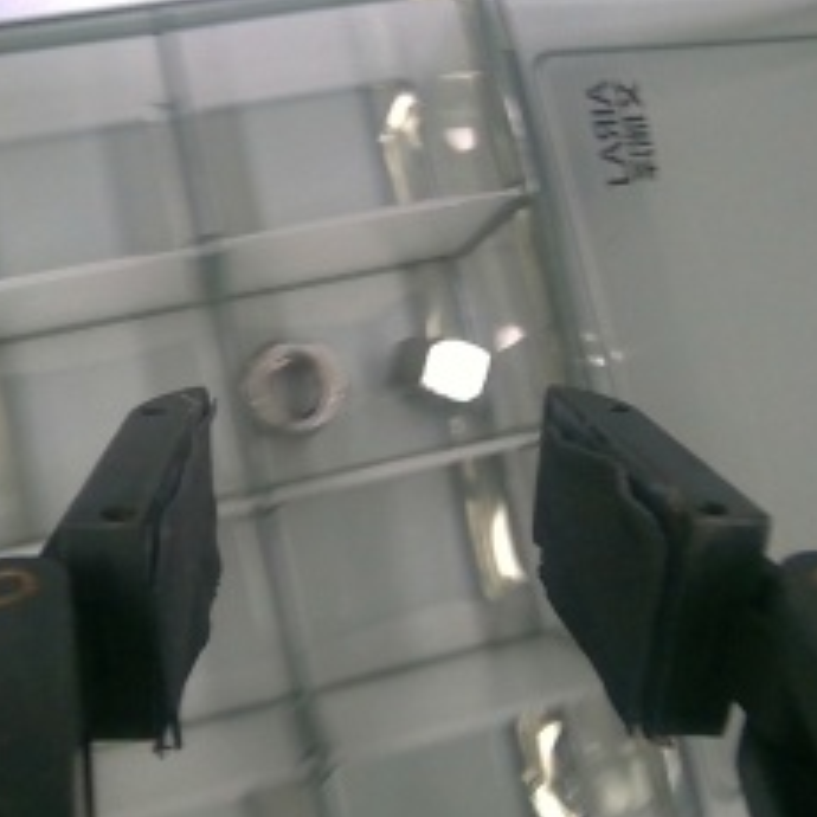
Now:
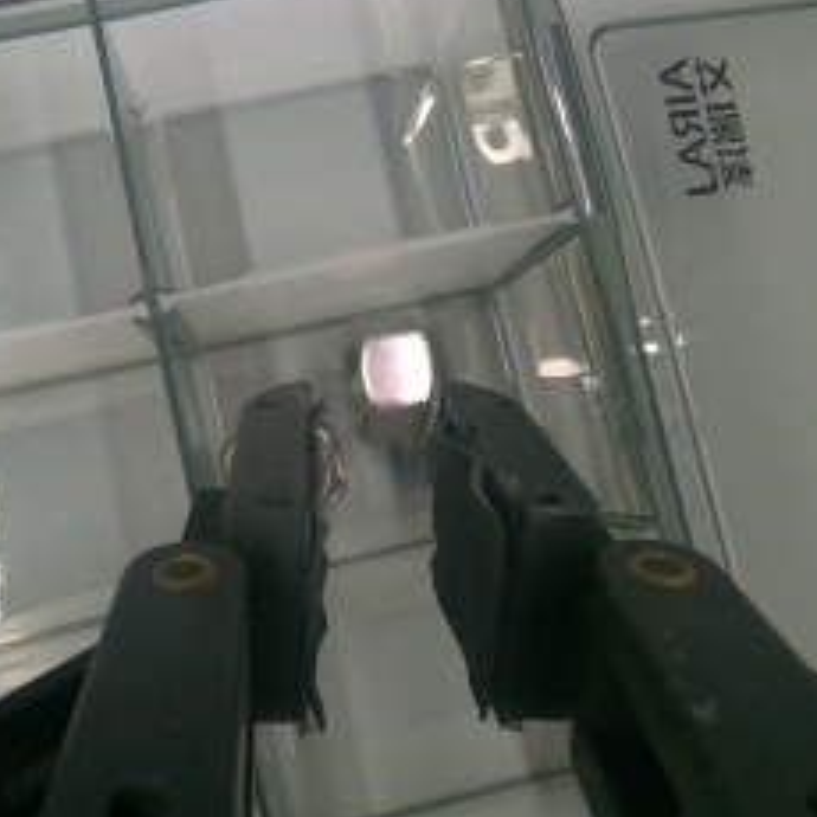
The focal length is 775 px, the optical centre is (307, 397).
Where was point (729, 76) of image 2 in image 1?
[640, 96]
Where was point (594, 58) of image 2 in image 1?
[536, 78]
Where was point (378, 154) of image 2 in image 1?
[364, 145]
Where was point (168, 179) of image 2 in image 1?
[198, 161]
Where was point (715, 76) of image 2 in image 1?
[629, 95]
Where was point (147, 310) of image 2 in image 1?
[196, 252]
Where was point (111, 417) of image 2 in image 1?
[149, 351]
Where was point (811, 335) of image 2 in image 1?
[702, 299]
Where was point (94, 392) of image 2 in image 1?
[135, 330]
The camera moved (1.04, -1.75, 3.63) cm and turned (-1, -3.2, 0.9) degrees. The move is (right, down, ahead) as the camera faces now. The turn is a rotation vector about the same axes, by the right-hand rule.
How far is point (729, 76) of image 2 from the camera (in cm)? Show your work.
Match in image 1: (640, 96)
Lens distortion: small
Corrected for the turn = (640, 96) rotated by (1, 3.2, -0.9) degrees = (690, 66)
Shift in x = 690 - 729 = -39 px
Pixels from centre = 690 - 307 = 383 px
Depth = (focal length * move right - pixels from centre * move ahead) / shift = (775 * 1.04 - 383 * 3.63) / (-39) = (806 - 1390.29) / (-39) = -584.29 / (-39) = 15.0 cm
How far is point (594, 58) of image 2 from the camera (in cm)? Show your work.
Match in image 1: (536, 78)
Lens distortion: small
Corrected for the turn = (536, 78) rotated by (1, 3.2, -0.9) degrees = (581, 52)
Shift in x = 581 - 594 = -13 px
Pixels from centre = 581 - 307 = 274 px
Depth = (focal length * move right - pixels from centre * move ahead) / shift = (775 * 1.04 - 274 * 3.63) / (-13) = (806 - 994.62) / (-13) = -188.62 / (-13) = 14.5 cm
